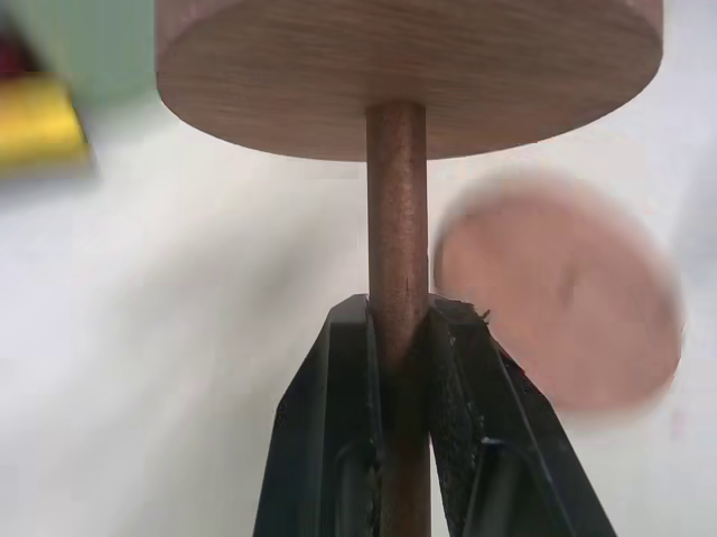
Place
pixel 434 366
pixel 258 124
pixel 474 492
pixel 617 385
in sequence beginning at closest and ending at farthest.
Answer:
pixel 474 492
pixel 434 366
pixel 258 124
pixel 617 385

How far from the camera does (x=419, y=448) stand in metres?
0.082

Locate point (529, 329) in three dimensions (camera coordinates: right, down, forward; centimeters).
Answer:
(10.2, 3.4, 26.5)

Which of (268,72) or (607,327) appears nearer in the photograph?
(268,72)

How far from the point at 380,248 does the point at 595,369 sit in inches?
8.99

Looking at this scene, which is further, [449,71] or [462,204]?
[462,204]

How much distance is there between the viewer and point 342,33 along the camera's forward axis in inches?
2.51

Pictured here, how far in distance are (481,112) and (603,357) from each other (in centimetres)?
22.5

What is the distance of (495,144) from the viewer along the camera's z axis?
0.122m

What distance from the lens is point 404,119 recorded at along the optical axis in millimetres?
91

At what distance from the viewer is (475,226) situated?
11.68 inches

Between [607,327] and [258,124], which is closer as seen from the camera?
[258,124]

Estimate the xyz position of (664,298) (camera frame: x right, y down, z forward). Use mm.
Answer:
(215, 18, 307)

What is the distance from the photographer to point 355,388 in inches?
2.50

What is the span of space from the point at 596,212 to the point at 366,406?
34.0cm

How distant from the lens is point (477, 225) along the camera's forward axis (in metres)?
0.298

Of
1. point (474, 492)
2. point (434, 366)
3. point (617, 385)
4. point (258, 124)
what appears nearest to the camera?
point (474, 492)

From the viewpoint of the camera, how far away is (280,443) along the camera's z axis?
2.34 inches

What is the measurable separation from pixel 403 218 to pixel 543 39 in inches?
1.51

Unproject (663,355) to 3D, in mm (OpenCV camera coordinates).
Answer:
(194, 53, 279)

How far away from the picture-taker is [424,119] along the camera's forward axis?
9.4cm

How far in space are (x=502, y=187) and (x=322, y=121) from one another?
26.0 centimetres
